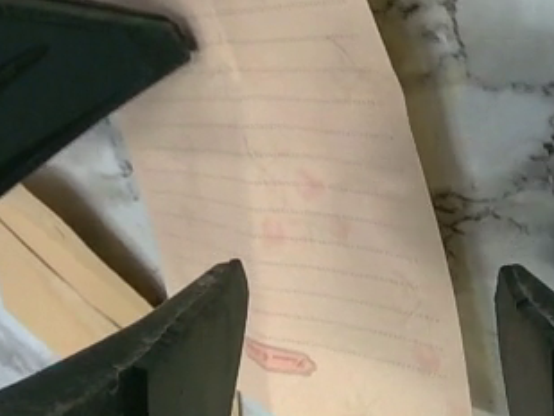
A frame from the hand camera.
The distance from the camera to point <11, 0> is 7.4 in.
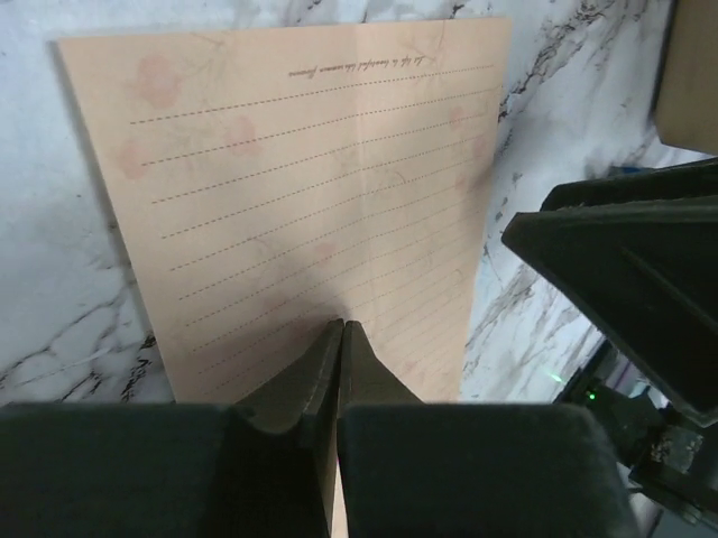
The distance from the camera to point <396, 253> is 6.4 in.
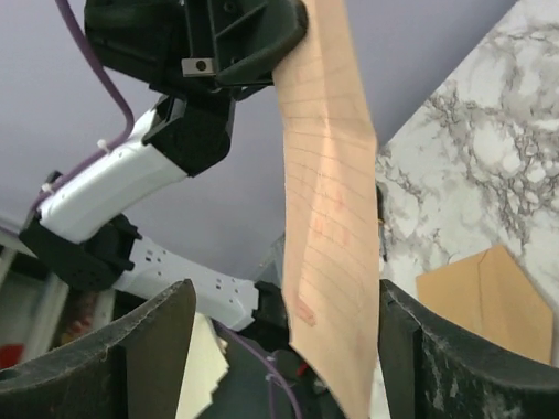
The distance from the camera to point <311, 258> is 7.2 in.
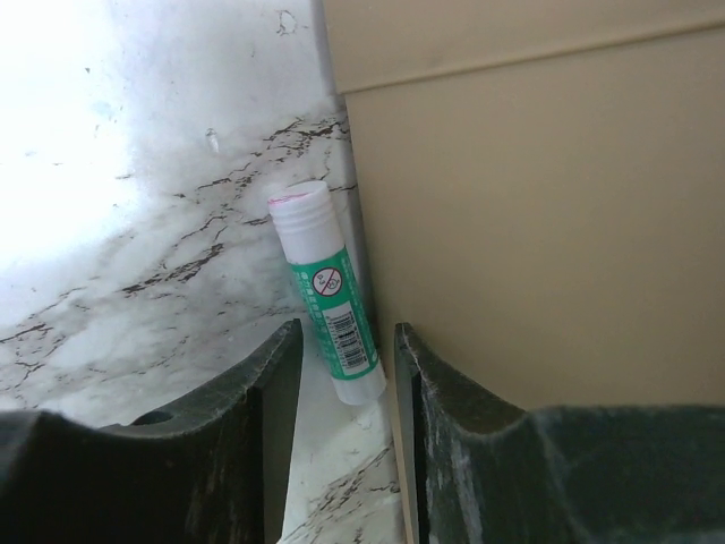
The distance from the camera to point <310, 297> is 5.8 in.
